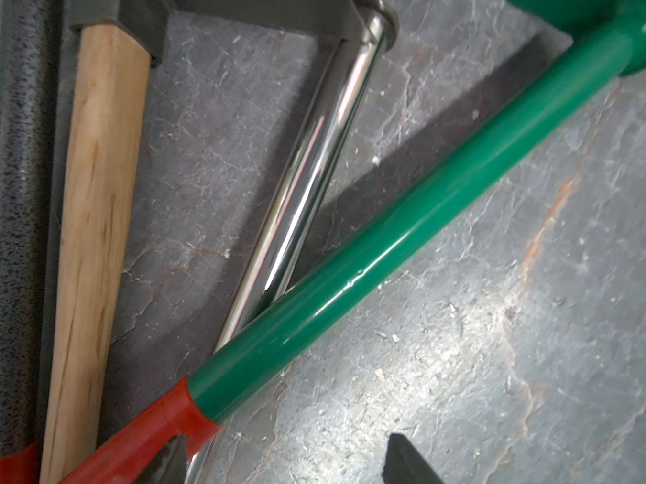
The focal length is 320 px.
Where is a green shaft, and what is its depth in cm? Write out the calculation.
Location: (265, 347)
Endpoints: (408, 190), (441, 228)
Size in the image = sqrt((441 - 408)^2 + (228 - 190)^2) = 50 px
Real size ≈ 1.9 cm
Distance = focal length * real size / size in the image = 320 * 1.9 / 50 = 12.2 cm
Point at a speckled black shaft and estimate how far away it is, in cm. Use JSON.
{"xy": [16, 333], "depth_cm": 14.8}
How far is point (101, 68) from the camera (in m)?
0.138
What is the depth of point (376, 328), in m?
0.163
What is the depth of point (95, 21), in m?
0.135
